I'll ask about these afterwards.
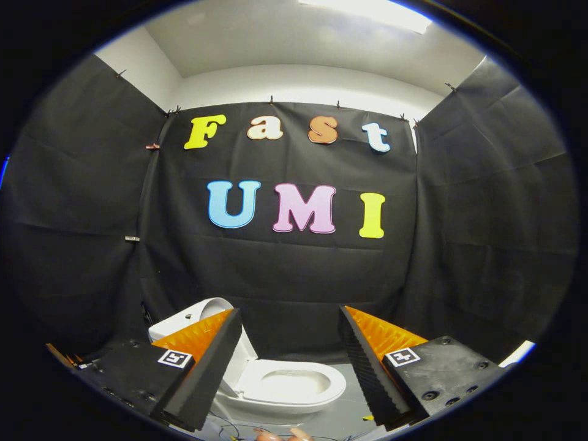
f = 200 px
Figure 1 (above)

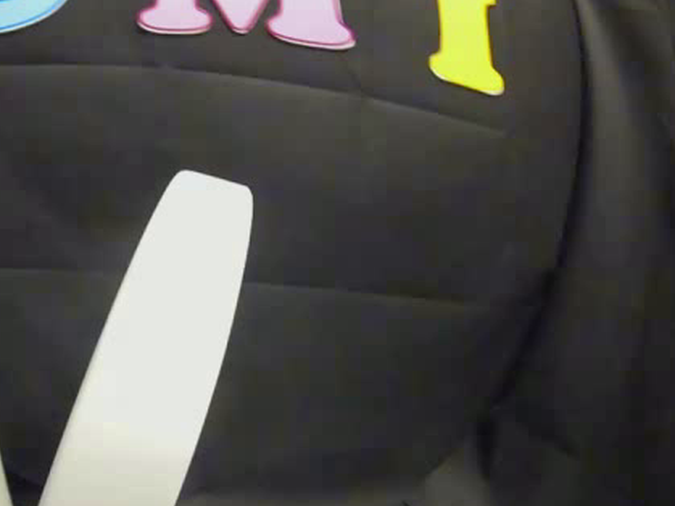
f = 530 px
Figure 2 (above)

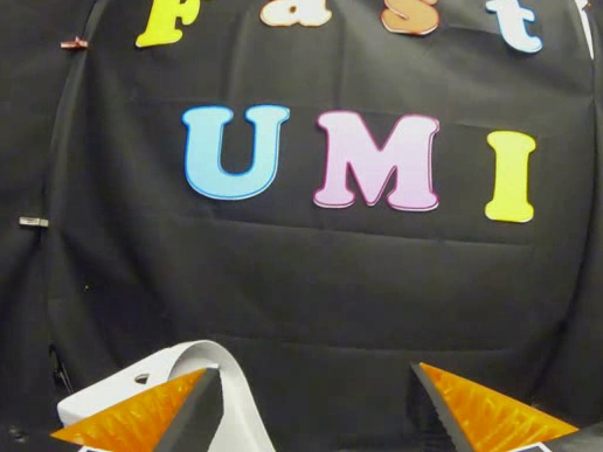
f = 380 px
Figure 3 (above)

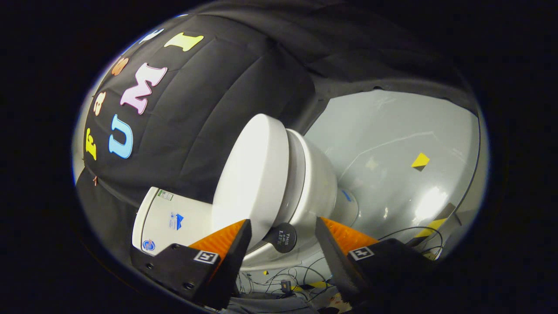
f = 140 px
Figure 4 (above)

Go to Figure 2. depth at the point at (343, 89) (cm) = 81
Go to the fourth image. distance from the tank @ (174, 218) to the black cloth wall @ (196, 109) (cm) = 59
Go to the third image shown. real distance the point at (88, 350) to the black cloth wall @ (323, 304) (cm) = 74
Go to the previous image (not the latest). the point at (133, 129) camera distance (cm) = 106
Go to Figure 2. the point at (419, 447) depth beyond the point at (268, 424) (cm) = 14
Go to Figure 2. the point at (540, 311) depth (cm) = 102
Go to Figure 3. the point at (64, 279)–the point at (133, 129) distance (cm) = 57
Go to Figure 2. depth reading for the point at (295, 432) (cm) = 86
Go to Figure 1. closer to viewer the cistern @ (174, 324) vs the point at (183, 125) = cistern @ (174, 324)
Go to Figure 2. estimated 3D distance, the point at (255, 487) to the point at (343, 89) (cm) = 80
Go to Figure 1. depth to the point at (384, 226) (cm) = 109
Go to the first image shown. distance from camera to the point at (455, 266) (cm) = 74
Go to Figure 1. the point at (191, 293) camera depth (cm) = 96
